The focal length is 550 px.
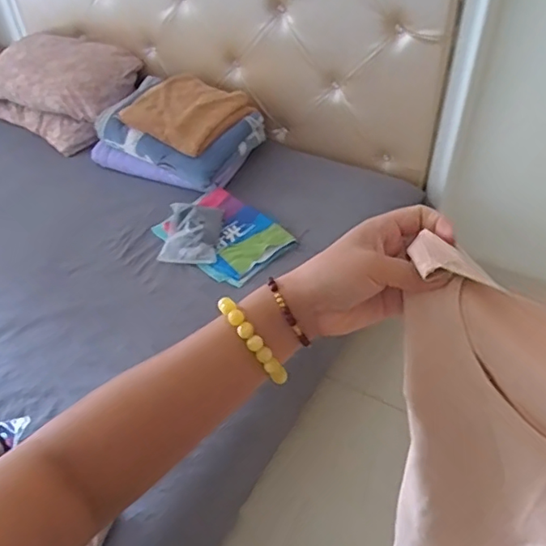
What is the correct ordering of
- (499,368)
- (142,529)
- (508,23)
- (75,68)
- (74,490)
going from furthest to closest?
(75,68) > (508,23) > (142,529) > (499,368) > (74,490)

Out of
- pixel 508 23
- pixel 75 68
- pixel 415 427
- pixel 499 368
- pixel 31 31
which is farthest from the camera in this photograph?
pixel 31 31

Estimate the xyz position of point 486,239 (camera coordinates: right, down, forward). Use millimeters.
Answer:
(686, -110, 1849)

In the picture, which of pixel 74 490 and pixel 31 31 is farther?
pixel 31 31

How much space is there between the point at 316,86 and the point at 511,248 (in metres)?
0.816

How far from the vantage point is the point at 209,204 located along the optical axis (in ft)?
5.687

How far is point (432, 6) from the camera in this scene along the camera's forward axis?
146.4cm

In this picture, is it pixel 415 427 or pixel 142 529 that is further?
pixel 142 529

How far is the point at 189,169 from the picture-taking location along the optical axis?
5.759ft

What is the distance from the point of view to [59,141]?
2022 mm

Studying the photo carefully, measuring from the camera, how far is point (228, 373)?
0.413m

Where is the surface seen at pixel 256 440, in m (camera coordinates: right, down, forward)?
(-0.041, 0.386, 1.283)

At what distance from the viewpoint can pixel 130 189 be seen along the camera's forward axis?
184.4 cm

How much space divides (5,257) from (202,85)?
0.859 metres

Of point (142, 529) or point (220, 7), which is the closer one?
point (142, 529)

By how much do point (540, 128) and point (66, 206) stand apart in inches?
57.60

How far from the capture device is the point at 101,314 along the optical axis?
151.0 cm

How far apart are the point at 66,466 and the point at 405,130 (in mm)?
1558

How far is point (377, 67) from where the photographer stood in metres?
1.626

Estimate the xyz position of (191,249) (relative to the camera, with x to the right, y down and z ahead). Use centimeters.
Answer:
(-23.7, -7.0, 158.5)

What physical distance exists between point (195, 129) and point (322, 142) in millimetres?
442

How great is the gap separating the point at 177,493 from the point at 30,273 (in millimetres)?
833

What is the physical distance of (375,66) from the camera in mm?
1625
